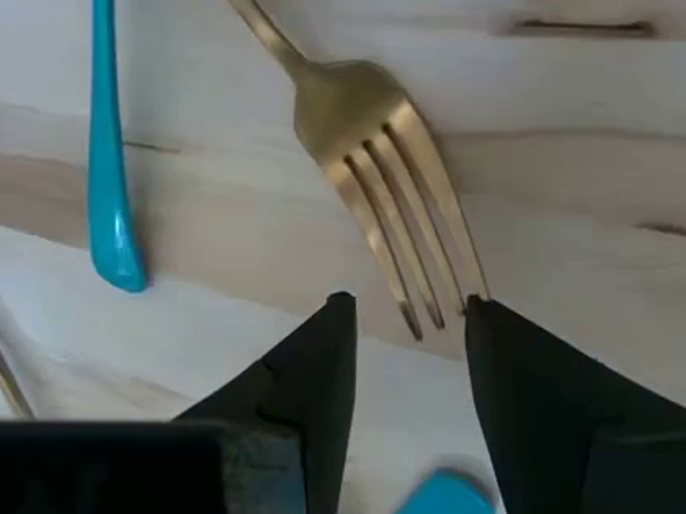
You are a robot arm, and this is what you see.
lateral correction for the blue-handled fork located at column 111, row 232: Left
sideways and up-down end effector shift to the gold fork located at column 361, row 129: 1.2 centimetres to the left; 3.4 centimetres up
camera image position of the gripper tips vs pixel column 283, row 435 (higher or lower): Higher
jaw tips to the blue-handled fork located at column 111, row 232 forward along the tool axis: 4.8 centimetres
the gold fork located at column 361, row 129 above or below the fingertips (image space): Above
